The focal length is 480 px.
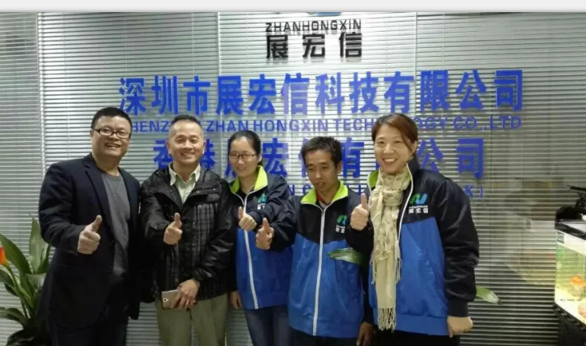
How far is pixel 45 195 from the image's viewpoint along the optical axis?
2.40m

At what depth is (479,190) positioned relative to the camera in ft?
7.89

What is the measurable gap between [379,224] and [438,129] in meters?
0.58

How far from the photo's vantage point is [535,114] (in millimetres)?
2368

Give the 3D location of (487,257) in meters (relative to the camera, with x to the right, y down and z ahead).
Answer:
(0.98, 0.43, 2.43)

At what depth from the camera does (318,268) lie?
2.30 m

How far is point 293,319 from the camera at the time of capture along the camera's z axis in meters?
2.36

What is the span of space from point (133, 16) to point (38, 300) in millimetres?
1550

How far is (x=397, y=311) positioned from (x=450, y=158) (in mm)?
792

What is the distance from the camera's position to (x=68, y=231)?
91.7 inches

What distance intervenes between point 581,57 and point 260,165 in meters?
1.65

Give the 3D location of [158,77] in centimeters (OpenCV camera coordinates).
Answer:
(-69, -50, 248)

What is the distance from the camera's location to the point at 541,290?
8.04 feet

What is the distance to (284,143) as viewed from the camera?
8.00 ft

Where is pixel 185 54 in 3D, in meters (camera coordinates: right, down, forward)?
(-0.55, -0.61, 2.47)

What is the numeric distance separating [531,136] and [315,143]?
3.48 ft

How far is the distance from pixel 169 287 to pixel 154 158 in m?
0.66

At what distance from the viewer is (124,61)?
2491 mm
